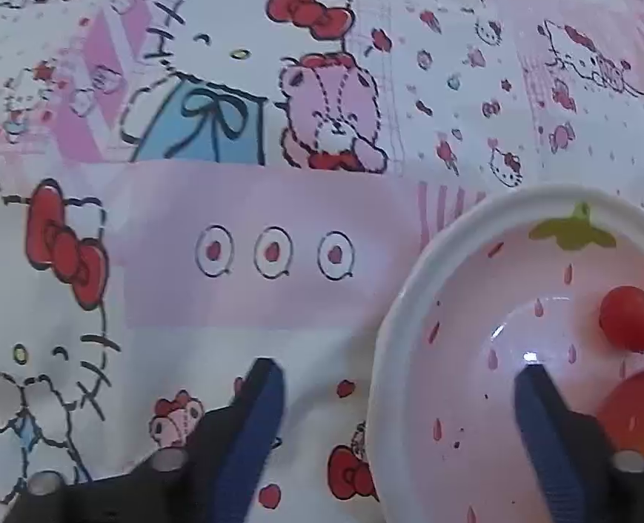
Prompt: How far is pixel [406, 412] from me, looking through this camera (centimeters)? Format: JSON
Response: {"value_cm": 15.9}

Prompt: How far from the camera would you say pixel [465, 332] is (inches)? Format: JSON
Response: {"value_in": 7.1}

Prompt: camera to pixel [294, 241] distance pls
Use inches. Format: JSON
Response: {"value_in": 6.7}

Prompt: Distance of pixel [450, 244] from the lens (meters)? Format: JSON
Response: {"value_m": 0.169}

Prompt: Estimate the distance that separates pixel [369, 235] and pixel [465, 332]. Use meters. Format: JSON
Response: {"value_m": 0.057}

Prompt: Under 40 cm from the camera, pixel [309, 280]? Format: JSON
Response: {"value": true}

